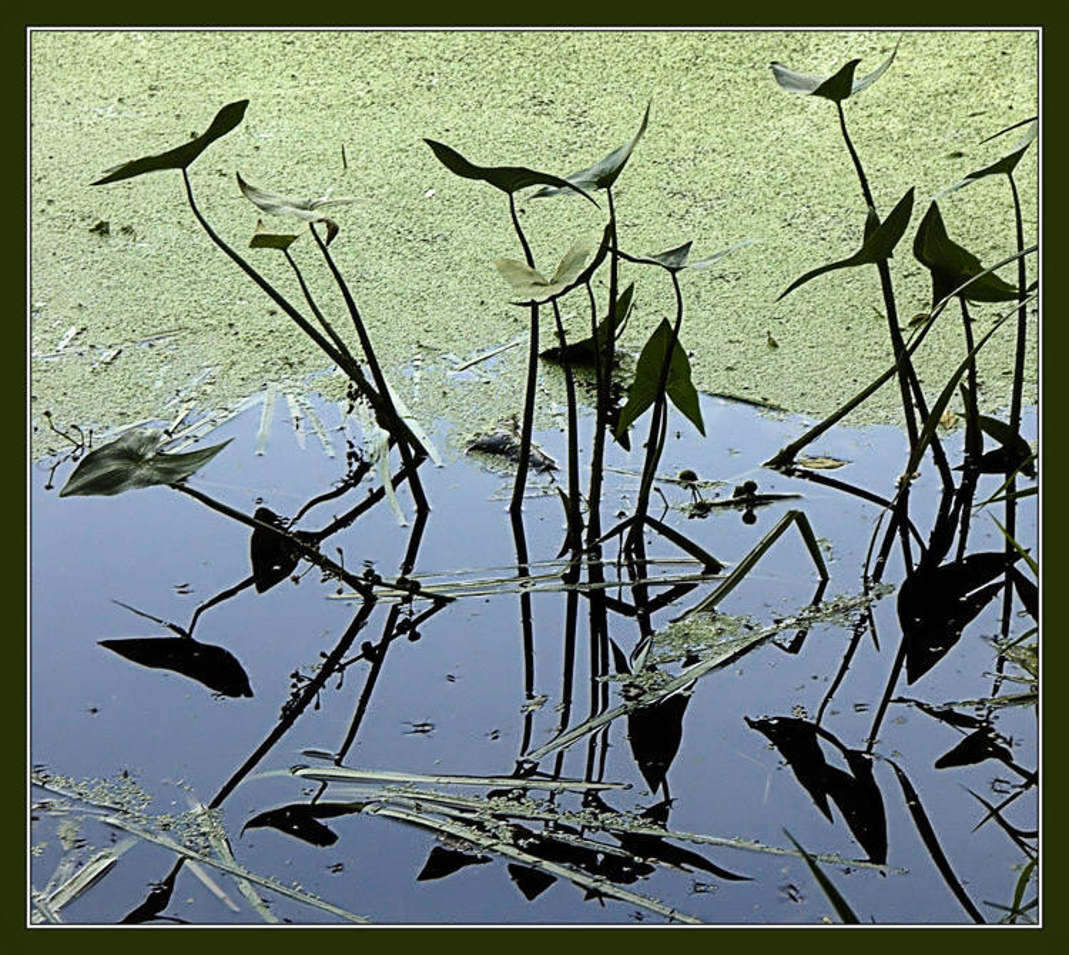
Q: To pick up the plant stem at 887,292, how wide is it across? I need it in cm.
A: Probably around 0.8 centimetres.
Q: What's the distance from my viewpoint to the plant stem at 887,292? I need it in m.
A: Somewhere near 2.052 metres.
